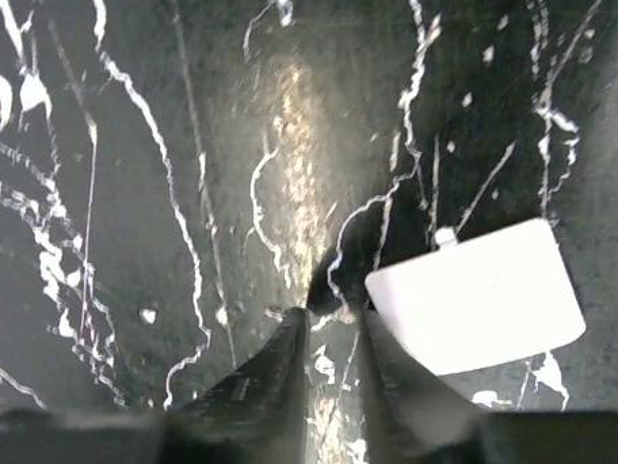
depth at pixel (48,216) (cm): 17.1
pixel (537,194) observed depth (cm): 12.2
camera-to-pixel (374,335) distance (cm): 13.3
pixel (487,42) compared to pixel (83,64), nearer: pixel (487,42)
